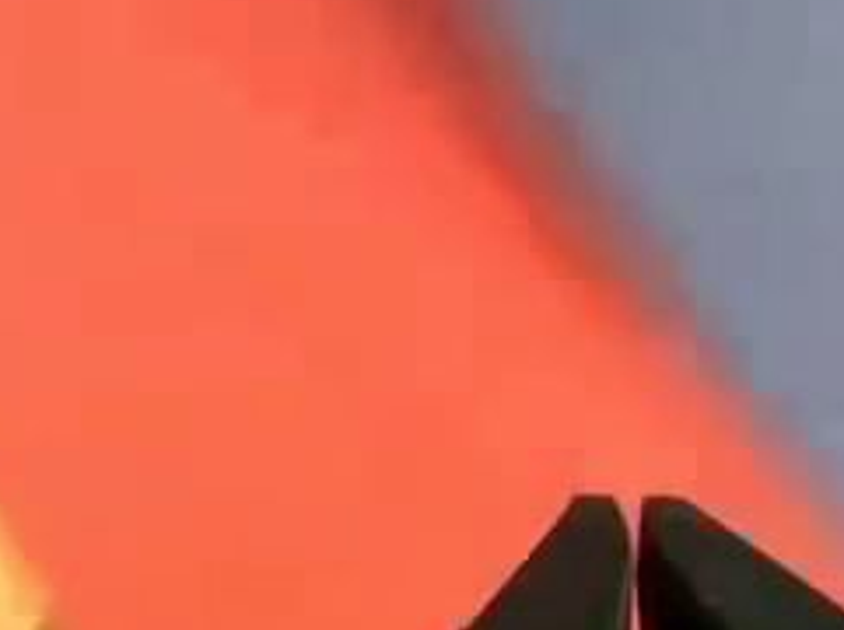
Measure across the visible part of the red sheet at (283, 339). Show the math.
True size ≈ 11.4 cm
Opposite edges: (2, 517), (532, 183)
Apparent size = √((532 − 2)² + (517 − 183)²) = 626 px
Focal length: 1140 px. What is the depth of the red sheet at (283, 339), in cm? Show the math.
Distance from the camera = focal length × true size / apparent size = 1140 × 11.4 / 626 = 20.8 cm
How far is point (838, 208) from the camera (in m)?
0.264
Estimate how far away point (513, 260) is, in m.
0.222
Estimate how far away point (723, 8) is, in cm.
26.2
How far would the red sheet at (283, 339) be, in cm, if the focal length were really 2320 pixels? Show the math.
Distance from the camera = focal length × true size / apparent size = 2320 × 11.4 / 626 = 42.2 cm
